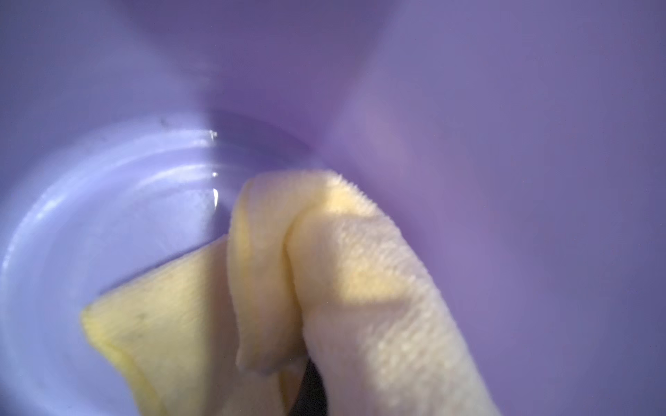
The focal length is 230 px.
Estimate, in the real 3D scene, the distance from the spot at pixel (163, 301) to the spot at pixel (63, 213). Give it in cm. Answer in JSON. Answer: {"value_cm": 4.6}
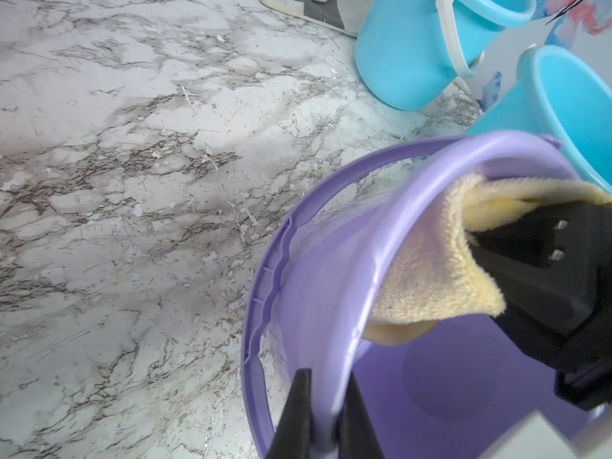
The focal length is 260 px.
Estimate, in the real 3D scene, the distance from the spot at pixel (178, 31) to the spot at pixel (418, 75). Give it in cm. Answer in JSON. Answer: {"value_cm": 34.9}
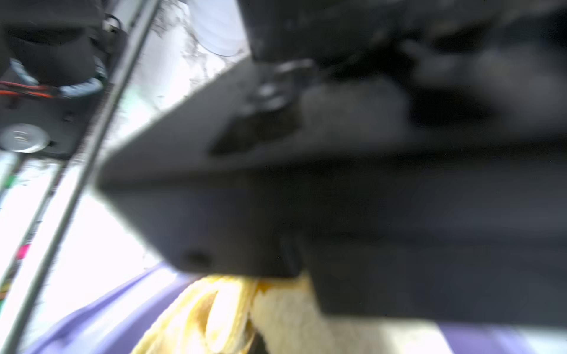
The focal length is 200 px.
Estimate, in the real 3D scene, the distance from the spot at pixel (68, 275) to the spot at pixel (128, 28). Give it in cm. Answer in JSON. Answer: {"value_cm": 32.0}
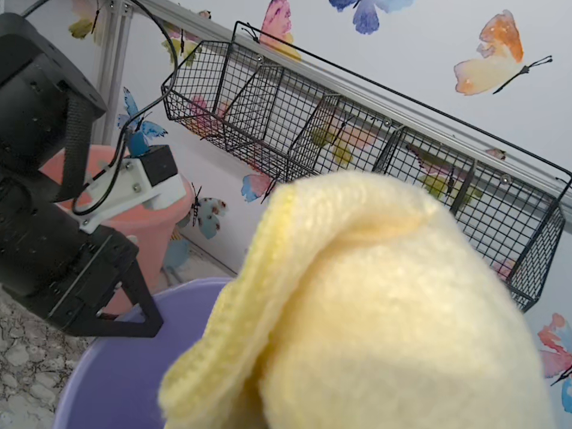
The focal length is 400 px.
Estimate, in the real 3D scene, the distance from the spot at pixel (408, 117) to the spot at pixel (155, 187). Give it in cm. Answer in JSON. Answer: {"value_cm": 40.2}
